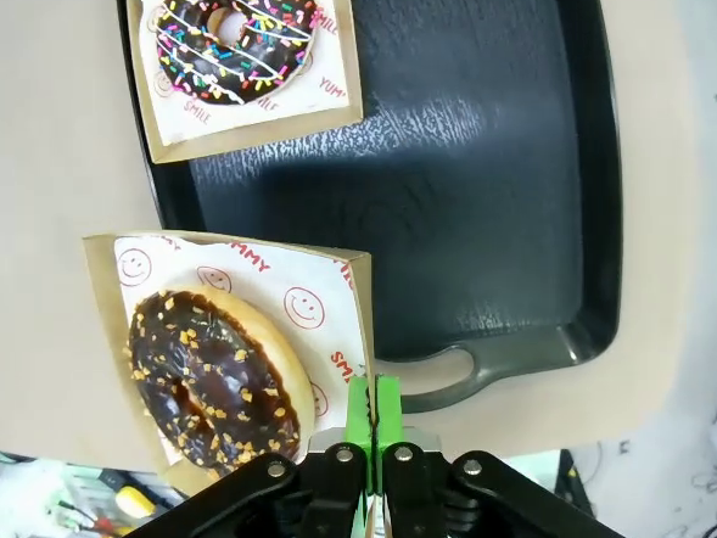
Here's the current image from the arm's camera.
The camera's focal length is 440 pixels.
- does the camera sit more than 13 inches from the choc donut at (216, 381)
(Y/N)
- N
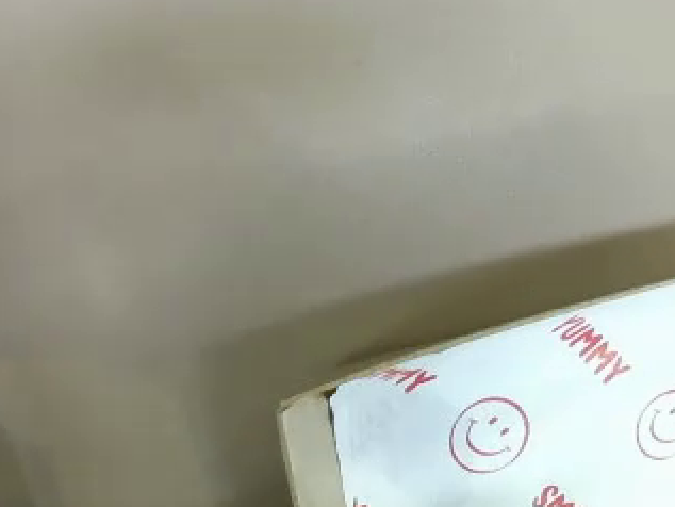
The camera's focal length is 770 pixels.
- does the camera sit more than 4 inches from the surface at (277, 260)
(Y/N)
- Y
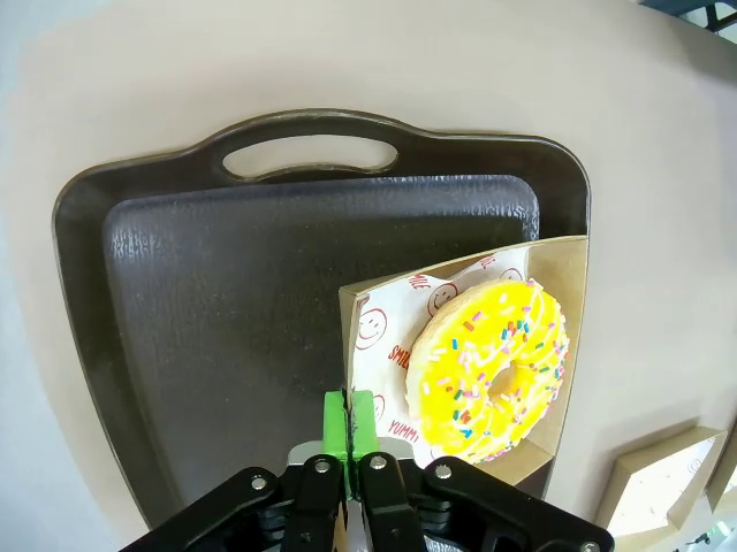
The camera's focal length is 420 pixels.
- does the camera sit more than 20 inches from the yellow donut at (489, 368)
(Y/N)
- N
